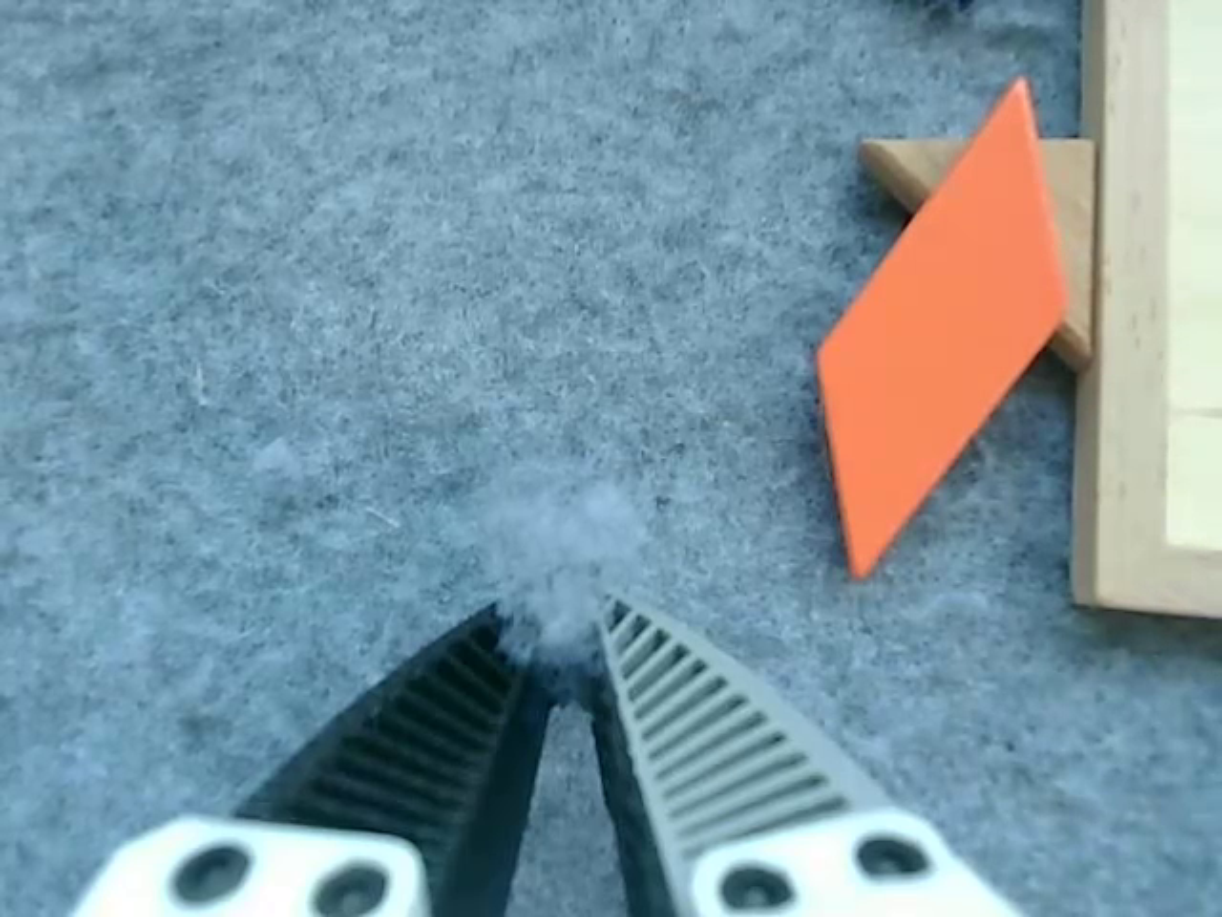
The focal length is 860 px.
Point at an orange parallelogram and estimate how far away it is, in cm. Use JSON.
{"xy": [946, 325], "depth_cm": 11.5}
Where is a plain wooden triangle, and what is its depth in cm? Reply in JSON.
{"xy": [917, 167], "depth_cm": 12.6}
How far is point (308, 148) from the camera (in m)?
0.142
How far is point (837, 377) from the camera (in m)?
0.119
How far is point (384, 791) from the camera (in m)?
0.084
